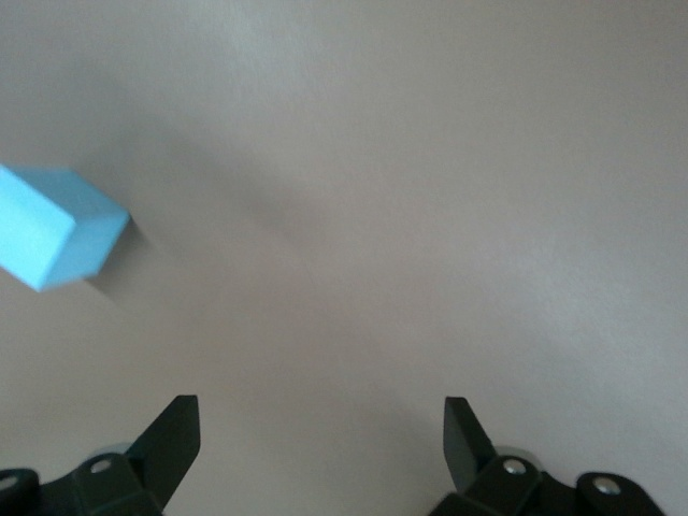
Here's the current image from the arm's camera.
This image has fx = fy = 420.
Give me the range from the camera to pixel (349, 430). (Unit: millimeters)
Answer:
~347mm
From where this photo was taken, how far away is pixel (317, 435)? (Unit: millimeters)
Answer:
~350mm
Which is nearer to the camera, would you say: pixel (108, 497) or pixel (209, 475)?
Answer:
pixel (108, 497)
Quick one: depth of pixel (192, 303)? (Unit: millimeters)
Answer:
~336mm
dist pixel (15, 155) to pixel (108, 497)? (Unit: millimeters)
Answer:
~341mm
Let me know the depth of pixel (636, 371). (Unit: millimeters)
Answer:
~321mm
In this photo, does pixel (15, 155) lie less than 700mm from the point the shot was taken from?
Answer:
yes
